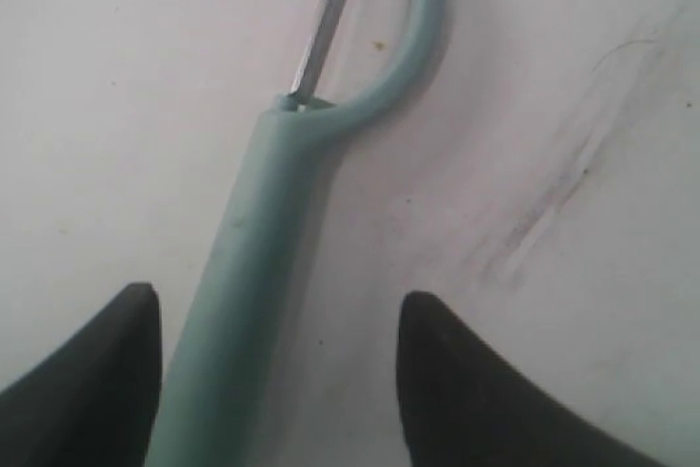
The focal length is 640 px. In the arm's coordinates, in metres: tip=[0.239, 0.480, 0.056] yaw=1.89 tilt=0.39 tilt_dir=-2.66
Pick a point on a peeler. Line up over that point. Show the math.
Peeler: at (253, 274)
Going straight down, the gripper lands at: (285, 303)
Offset right in the image ≈ -0.008 m
Offset up in the image ≈ 0.009 m
Image right, in the arm's axes = (cos(yaw), sin(yaw)) = (cos(1.89), sin(1.89)) = (-0.314, 0.949)
Image up, in the arm's axes = (-sin(yaw), cos(yaw)) = (-0.949, -0.314)
Move = offset right · image right + offset up · image up = -0.008 · (-0.314, 0.949) + 0.009 · (-0.949, -0.314) = (-0.006, -0.010) m
New position = tip + move = (0.239, 0.480) + (-0.006, -0.010) = (0.233, 0.470) m
Length of the move = √((-0.006)² + (-0.010)²) = 0.012 m
Lined up to begin with (within 0.02 m)? 0.012 < 0.02, so yes
